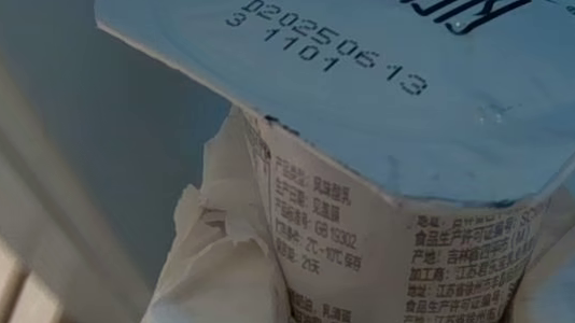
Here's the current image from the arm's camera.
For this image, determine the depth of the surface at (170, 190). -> 19 cm.
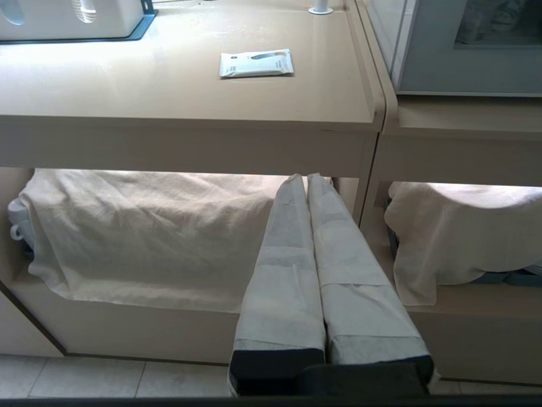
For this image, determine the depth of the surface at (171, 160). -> 56 cm.
